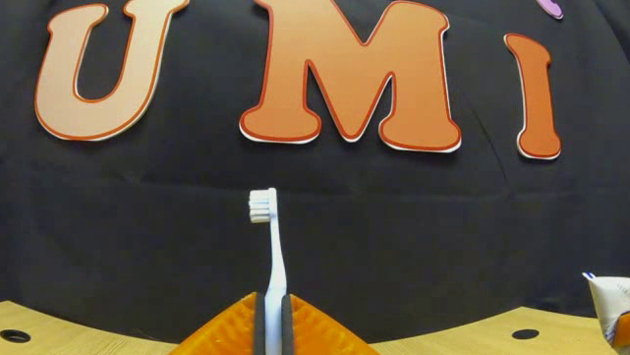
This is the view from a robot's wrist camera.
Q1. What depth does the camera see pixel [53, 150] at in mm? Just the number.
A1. 407

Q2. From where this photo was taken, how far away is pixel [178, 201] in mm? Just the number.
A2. 457

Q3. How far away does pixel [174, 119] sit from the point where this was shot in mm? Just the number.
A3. 458

